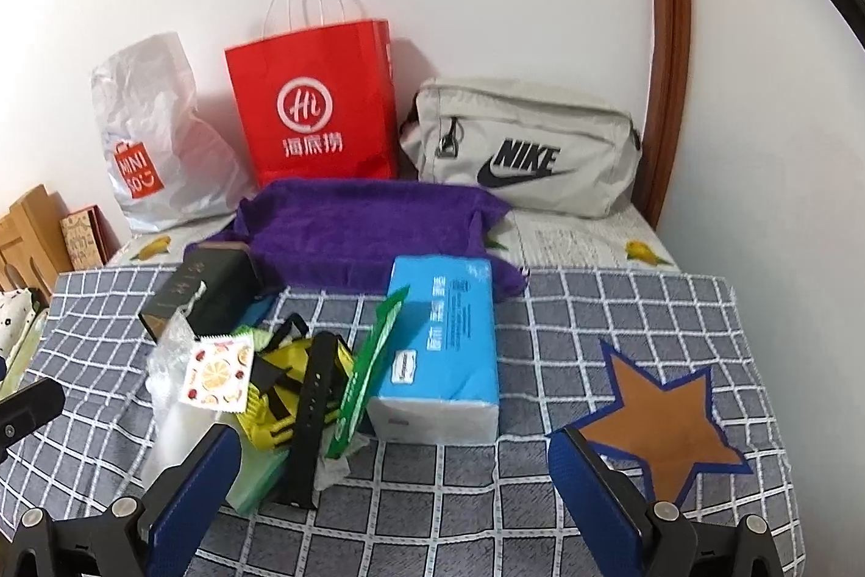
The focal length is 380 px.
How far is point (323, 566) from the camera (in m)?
0.21
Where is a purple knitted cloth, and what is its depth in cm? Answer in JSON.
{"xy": [336, 236], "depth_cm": 47.6}
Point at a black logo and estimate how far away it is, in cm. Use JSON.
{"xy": [533, 159], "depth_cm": 46.0}
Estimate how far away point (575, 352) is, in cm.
31.8
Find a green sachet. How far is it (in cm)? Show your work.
Location: (360, 385)
Edges: (334, 458), (393, 293)
Size in pixels = √((393 − 334)² + (458 − 293)²) = 175 px
True size ≈ 12.5 cm
Distance from the camera = focal length × true size ÷ size in pixels = 380 × 12.5 ÷ 175 = 27.1 cm
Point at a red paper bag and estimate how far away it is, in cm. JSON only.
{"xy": [316, 98], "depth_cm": 46.4}
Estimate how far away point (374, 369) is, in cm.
24.7
